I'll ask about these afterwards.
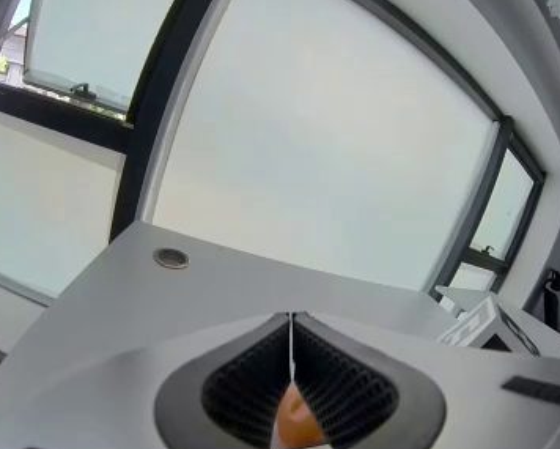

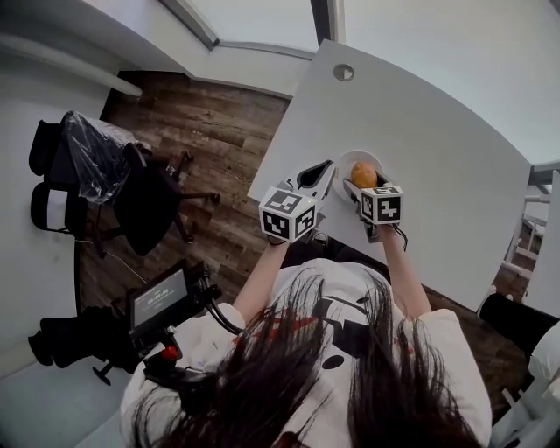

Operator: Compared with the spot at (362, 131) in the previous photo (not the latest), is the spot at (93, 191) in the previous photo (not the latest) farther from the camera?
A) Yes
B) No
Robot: B)
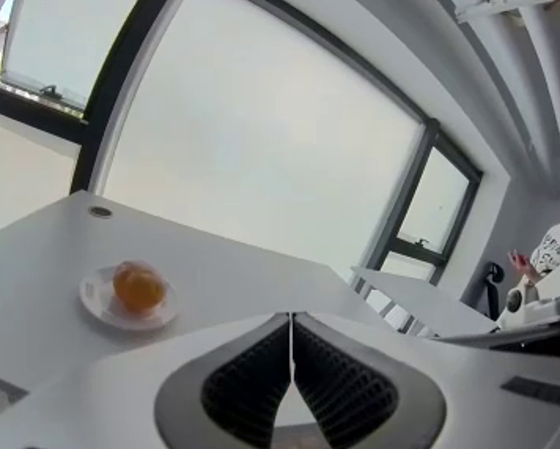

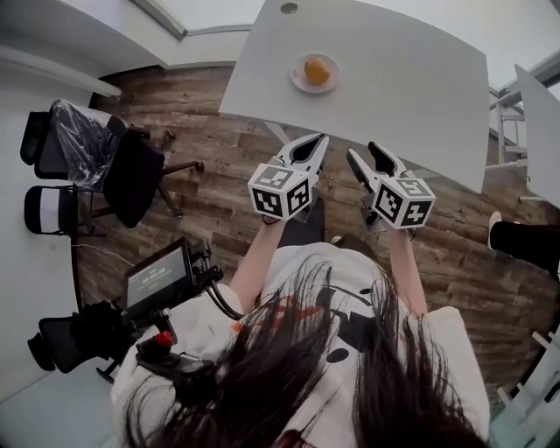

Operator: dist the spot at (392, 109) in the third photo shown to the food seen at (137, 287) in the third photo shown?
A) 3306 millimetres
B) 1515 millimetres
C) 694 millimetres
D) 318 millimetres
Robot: B)
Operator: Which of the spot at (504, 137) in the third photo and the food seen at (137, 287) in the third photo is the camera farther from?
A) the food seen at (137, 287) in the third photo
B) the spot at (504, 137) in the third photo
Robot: B)
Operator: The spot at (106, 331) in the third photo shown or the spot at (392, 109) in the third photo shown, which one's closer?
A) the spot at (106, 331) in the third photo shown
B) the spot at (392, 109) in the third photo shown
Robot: A)
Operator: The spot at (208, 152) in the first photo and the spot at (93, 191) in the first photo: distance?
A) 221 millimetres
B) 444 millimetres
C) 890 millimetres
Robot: B)
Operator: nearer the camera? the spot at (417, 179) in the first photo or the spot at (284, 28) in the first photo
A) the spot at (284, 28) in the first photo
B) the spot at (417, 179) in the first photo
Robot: A)
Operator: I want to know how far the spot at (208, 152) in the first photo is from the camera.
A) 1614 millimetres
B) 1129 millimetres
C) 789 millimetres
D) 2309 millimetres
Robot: C)
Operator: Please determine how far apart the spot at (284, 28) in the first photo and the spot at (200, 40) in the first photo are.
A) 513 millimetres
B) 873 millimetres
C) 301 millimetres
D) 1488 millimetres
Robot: C)
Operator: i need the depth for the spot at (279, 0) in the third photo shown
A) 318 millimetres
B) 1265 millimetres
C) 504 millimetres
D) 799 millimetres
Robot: D)
